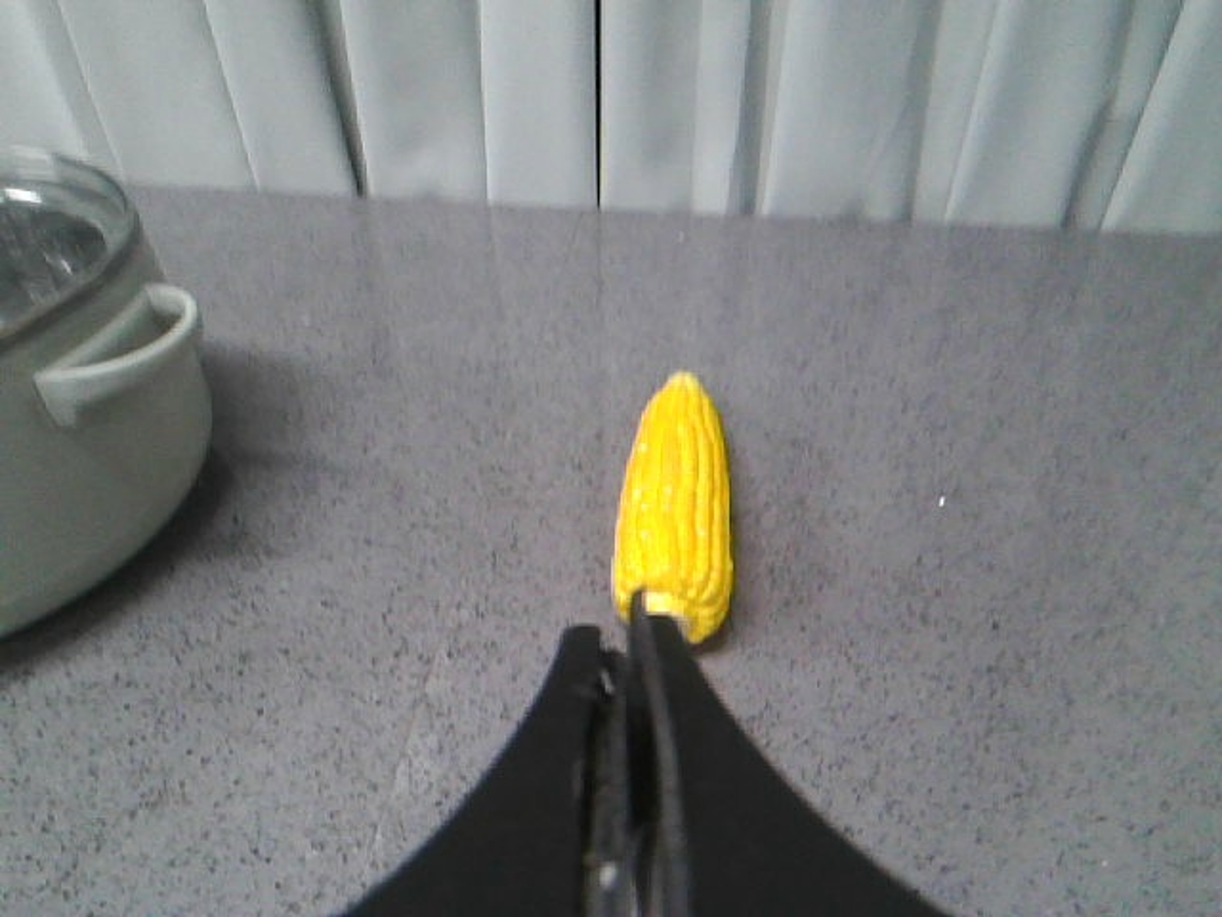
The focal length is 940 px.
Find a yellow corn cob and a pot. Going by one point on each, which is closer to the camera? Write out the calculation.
Yellow corn cob: pixel (673, 530), depth: about 39.2 cm
Pot: pixel (104, 392), depth: about 35.4 cm
Compare the depths: 35.4 < 39.2
Answer: pot
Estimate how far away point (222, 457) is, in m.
0.504
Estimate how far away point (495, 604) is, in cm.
42.1
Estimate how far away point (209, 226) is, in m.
0.724
